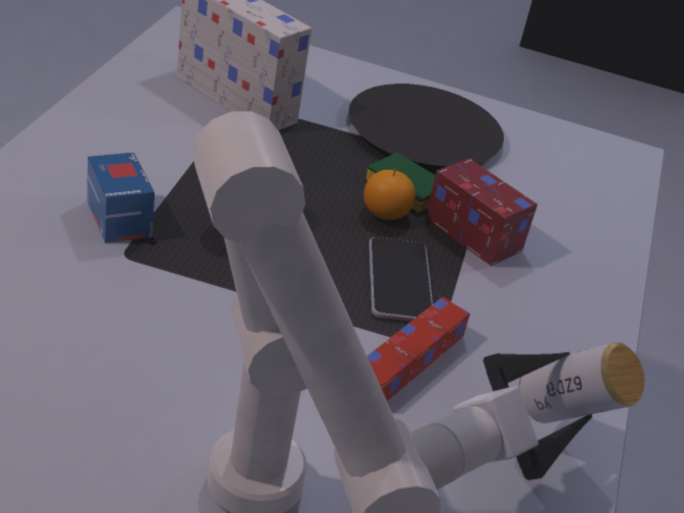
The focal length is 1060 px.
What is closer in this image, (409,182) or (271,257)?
(271,257)

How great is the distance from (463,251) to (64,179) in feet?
1.784

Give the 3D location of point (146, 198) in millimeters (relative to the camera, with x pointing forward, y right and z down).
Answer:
(1309, -241, -71)

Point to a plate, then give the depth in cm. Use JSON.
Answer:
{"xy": [425, 124], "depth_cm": 168.8}

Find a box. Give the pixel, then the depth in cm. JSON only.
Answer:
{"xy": [120, 196], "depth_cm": 129.2}

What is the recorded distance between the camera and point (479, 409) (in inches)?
38.94

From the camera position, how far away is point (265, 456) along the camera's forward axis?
0.996m

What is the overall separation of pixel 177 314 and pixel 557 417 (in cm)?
45.1

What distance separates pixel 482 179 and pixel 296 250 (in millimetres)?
660

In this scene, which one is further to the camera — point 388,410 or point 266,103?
point 266,103

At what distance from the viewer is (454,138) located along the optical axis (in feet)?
5.465

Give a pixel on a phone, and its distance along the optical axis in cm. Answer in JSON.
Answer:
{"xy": [399, 279], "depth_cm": 134.8}

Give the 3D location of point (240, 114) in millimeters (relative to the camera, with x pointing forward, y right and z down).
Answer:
(830, -79, -111)

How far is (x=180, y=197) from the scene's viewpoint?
4.687 ft

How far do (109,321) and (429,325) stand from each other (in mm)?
368

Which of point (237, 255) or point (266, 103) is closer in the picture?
point (237, 255)

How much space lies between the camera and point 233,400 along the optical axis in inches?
45.10

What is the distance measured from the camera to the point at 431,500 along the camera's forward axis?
0.890 meters

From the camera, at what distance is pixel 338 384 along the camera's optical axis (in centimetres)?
85.7

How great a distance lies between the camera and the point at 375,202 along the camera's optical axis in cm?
142.9
